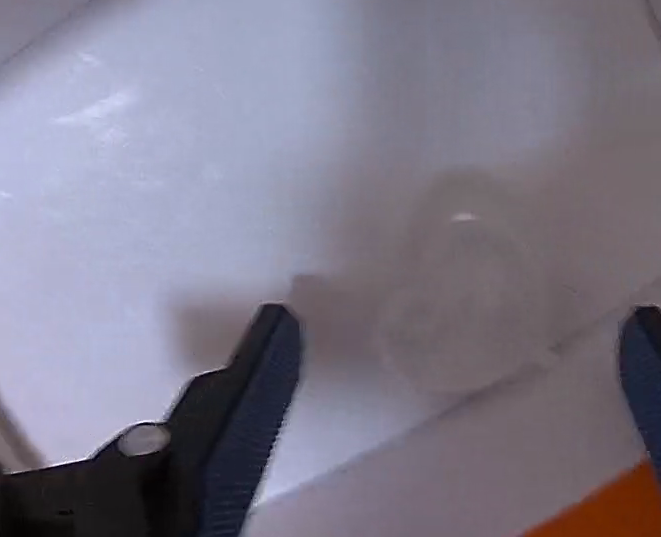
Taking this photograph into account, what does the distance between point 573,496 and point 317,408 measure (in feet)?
0.211

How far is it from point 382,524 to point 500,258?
6.6 cm

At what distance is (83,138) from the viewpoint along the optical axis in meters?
0.131

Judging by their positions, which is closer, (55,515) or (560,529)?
(55,515)

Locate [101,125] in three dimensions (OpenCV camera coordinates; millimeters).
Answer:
(-53, -30, 131)

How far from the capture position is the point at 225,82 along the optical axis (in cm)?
12.8

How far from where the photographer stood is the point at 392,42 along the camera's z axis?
126mm

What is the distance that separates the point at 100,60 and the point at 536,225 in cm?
10.6

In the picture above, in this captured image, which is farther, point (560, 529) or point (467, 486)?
point (467, 486)

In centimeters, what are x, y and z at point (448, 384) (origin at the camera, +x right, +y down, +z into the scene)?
(2.7, 2.8, 14.5)

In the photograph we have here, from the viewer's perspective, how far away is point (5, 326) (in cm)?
14.3

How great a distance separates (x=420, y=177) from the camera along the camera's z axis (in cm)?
13.4

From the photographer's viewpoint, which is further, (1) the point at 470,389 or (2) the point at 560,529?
(1) the point at 470,389

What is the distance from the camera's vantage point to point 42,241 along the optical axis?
0.452 feet

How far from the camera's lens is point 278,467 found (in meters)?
0.152

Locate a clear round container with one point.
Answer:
(460, 307)

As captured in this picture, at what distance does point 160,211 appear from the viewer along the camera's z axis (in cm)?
13.6

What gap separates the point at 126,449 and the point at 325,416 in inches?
2.71
